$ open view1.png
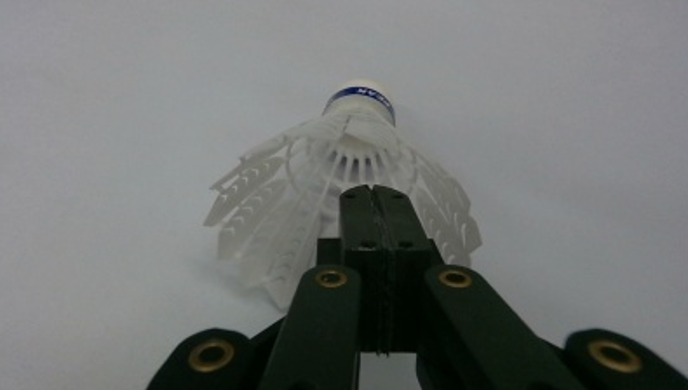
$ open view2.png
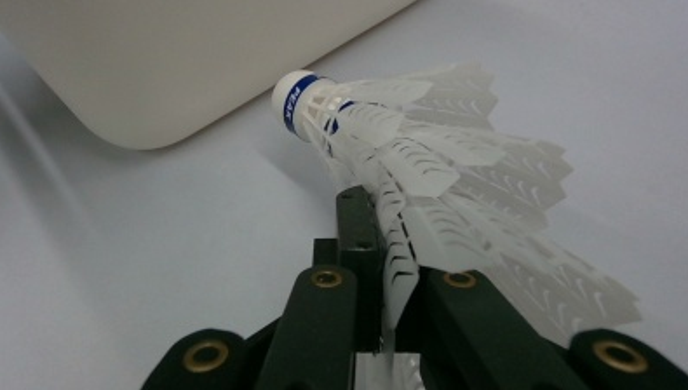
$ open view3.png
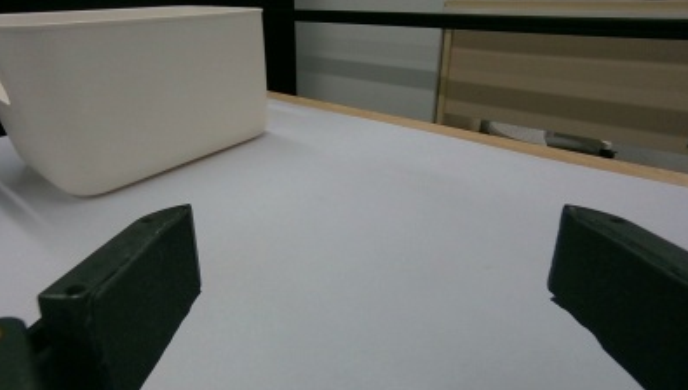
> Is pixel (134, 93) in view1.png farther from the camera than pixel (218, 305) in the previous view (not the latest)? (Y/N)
Y
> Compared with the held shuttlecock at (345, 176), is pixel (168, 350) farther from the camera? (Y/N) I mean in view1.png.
N
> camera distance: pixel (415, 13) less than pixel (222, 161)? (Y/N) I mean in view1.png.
N
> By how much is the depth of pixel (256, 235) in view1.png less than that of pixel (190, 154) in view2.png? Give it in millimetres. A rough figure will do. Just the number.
69
